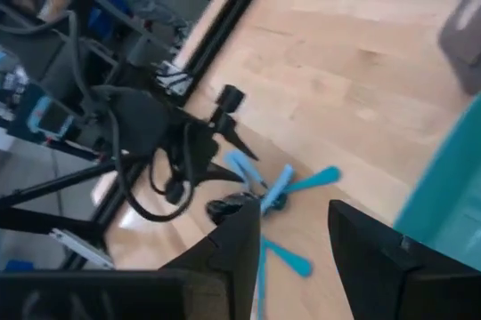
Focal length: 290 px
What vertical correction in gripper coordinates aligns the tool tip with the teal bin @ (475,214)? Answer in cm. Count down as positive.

8.5

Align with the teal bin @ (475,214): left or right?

right

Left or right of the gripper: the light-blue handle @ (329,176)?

right

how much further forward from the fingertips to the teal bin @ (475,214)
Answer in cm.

13.9

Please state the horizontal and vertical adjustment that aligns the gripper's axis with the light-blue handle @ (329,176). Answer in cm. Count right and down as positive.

(7.2, 9.6)

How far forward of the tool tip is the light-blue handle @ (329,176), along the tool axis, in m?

0.254

